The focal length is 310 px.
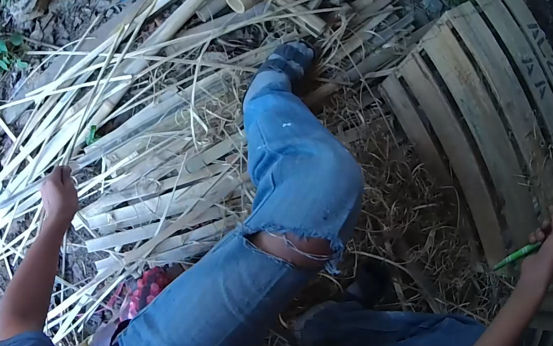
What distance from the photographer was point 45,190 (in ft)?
1.57

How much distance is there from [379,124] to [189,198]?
513 mm

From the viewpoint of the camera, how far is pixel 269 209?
0.35 metres

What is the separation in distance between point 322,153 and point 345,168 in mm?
36

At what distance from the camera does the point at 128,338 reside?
1.183 feet

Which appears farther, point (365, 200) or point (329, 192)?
point (365, 200)

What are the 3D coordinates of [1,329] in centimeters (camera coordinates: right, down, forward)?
(-34.2, 23.4, 26.0)

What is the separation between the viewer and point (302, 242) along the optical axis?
1.060 ft

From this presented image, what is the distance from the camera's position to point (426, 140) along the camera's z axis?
2.446 ft

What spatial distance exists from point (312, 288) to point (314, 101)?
1.539 ft

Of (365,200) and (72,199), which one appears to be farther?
(365,200)

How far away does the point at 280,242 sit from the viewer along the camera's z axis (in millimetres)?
325

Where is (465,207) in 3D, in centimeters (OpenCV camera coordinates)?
(48.4, 10.1, 69.0)

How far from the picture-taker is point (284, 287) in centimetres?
33.4

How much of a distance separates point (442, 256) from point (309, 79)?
57.4cm

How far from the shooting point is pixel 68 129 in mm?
767

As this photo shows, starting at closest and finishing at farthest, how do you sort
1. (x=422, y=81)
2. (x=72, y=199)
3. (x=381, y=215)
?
(x=72, y=199)
(x=422, y=81)
(x=381, y=215)

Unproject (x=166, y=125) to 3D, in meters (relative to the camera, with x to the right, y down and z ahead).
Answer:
(-0.283, -0.121, 0.769)

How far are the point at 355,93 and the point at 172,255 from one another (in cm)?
63.3

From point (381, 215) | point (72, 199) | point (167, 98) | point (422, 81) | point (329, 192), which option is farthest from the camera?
point (167, 98)

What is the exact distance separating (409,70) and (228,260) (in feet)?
1.91

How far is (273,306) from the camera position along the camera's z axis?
0.34 meters

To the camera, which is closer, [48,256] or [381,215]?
[48,256]
